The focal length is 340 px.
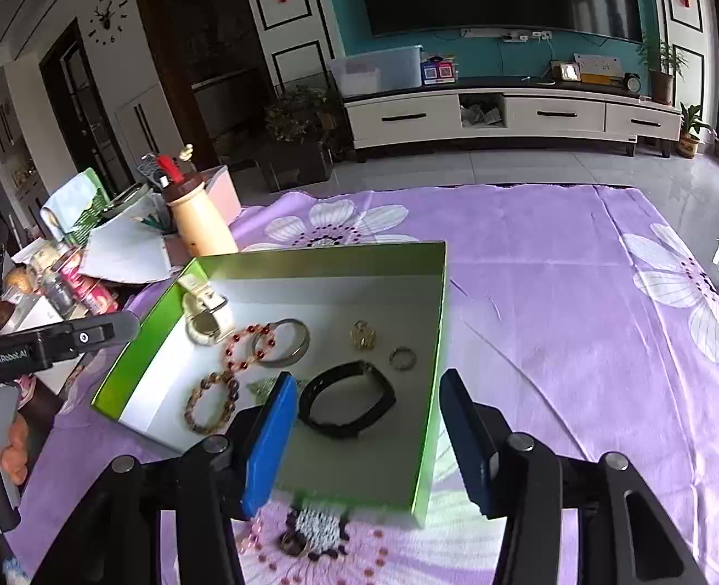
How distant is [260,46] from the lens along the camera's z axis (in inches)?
64.85

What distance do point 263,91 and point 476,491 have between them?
12.789 ft

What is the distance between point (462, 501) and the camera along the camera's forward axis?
0.180 metres

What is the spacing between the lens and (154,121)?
2.092 metres

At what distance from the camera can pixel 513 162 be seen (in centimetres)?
149.3

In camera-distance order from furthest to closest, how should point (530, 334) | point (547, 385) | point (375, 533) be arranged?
point (530, 334)
point (547, 385)
point (375, 533)

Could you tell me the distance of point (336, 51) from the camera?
5.351 feet

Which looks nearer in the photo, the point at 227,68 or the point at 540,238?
the point at 540,238

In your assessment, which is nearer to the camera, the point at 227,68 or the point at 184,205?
the point at 184,205

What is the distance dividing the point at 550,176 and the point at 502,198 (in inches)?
47.84

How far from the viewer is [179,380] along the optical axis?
12.25 inches

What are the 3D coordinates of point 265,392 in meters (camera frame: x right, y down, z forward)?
(-0.082, 0.086, 0.277)

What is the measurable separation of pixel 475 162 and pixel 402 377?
159.3 centimetres

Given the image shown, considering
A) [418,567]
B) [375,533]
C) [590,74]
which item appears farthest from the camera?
[590,74]

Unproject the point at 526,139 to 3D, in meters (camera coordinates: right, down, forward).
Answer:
(0.907, -0.840, 1.544)

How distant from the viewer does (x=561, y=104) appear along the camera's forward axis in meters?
1.317

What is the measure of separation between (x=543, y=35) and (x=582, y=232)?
1.829 meters

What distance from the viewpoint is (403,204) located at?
477mm

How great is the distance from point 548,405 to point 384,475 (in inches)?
5.10

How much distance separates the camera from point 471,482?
75mm

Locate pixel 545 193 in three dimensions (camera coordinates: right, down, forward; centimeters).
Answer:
(27.1, -14.5, 42.5)

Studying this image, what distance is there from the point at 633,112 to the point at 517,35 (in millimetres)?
782
